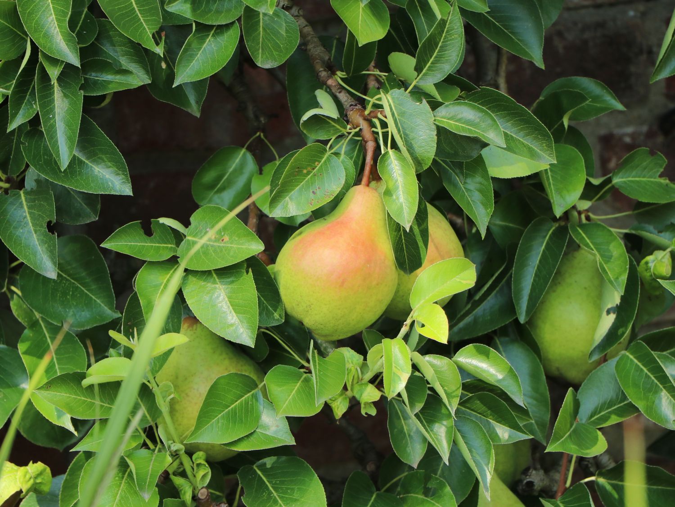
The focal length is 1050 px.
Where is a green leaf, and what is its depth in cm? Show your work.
Pixel: (83, 162)
Edges: (24, 144), (128, 175)
Span in pixels = √((128 − 24)² + (175 − 144)²) = 109 px
Actual span ≈ 6.7 cm
Depth = focal length × actual span / span in pixels = 1050 × 6.7 / 109 = 64.5 cm
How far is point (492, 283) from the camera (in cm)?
73.2
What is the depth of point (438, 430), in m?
0.63
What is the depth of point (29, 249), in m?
0.65
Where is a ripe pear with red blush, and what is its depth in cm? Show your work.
Pixel: (340, 267)
Edges: (313, 332), (371, 188)
Span in pixels = √((371 − 313)² + (332 − 188)²) = 155 px
Actual span ≈ 9.2 cm
Depth = focal length × actual span / span in pixels = 1050 × 9.2 / 155 = 62.3 cm
